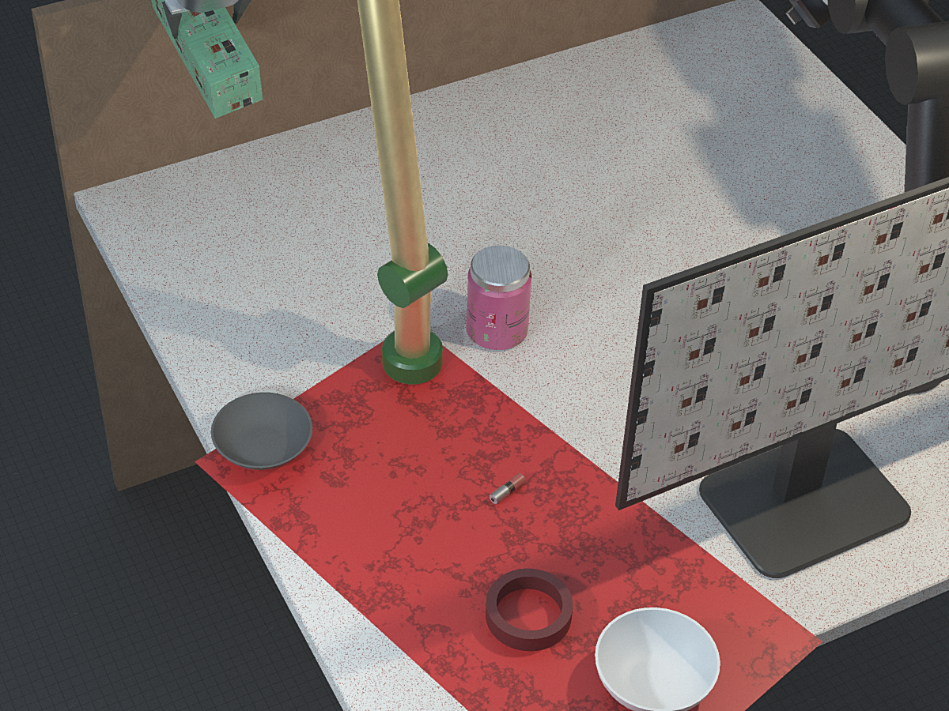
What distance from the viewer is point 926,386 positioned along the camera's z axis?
87.96 inches

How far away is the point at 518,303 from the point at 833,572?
0.523m

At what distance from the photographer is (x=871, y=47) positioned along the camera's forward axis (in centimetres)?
402.7

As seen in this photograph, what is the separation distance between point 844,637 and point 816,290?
1.119 m

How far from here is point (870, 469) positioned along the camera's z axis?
2.318 metres

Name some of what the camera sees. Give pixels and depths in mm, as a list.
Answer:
- battery (507, 488): 2277 mm
- bowl (261, 430): 2344 mm

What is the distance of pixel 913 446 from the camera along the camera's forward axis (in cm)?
236.0

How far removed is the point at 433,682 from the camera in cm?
209.7

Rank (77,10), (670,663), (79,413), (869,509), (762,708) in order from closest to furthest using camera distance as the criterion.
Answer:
(670,663) < (869,509) < (77,10) < (762,708) < (79,413)

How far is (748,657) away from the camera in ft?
6.991

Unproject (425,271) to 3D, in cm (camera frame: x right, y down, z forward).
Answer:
(-6.0, -10.3, 229.5)

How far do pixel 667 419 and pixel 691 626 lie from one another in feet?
0.850

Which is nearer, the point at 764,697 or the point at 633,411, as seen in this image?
the point at 633,411

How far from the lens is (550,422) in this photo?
2.372 m

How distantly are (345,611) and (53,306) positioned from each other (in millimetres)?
1455

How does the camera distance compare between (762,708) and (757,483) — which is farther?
(762,708)

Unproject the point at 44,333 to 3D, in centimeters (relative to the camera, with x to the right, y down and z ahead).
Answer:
(-77.3, -3.9, 336.9)

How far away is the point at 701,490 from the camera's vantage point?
7.509ft
